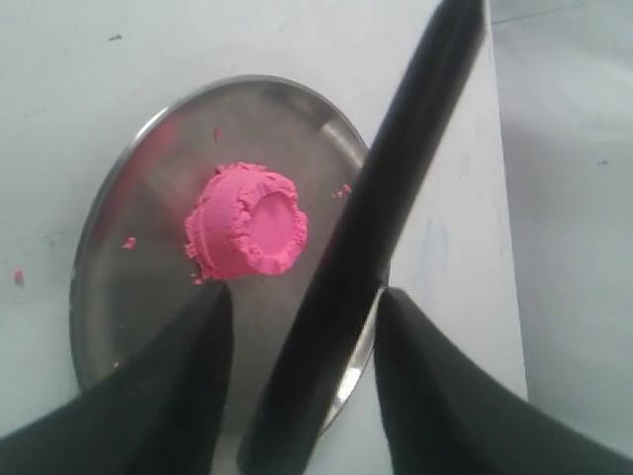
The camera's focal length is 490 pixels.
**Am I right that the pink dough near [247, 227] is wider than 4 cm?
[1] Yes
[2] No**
1

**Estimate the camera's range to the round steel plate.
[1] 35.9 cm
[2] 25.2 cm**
1

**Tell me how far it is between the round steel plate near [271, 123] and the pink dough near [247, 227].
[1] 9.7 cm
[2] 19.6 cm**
1

